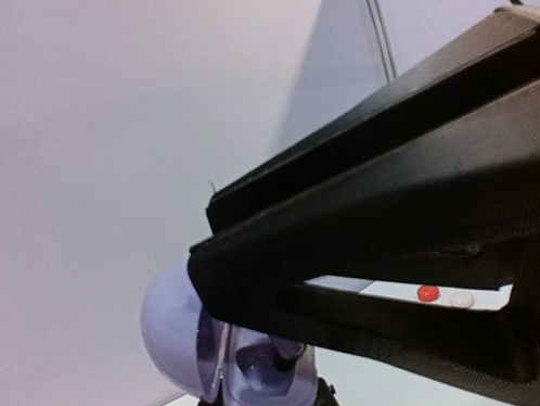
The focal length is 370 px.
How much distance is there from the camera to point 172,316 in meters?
0.070

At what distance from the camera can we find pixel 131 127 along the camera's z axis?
0.538m

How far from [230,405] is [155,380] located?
0.598 metres

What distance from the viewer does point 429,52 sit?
791mm

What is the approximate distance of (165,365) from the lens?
0.218ft

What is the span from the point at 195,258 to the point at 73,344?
0.562 metres

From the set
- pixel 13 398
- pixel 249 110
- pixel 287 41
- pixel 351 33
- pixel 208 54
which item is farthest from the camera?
pixel 351 33

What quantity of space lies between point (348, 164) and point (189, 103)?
0.568m

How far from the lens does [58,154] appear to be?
47.5 centimetres

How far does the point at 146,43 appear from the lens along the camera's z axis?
54.1cm

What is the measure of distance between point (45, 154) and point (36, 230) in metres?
0.111

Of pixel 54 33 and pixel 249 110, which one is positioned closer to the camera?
pixel 54 33

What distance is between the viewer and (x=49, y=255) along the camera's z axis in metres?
0.473

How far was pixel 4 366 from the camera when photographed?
1.397 feet

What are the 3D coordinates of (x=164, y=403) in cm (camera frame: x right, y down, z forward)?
(-18.9, 35.8, 57.8)

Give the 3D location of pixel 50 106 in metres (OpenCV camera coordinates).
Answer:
(-0.320, -0.140, 0.463)

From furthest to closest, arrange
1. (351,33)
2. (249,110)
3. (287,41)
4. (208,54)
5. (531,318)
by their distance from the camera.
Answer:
(351,33), (287,41), (249,110), (208,54), (531,318)

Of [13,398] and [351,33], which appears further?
[351,33]

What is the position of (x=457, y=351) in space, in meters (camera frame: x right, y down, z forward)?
(0.034, 0.027, 0.057)

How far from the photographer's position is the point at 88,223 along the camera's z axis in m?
0.506

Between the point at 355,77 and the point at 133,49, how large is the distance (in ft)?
1.680

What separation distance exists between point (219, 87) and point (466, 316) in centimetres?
61.7

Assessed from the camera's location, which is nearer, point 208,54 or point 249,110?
point 208,54
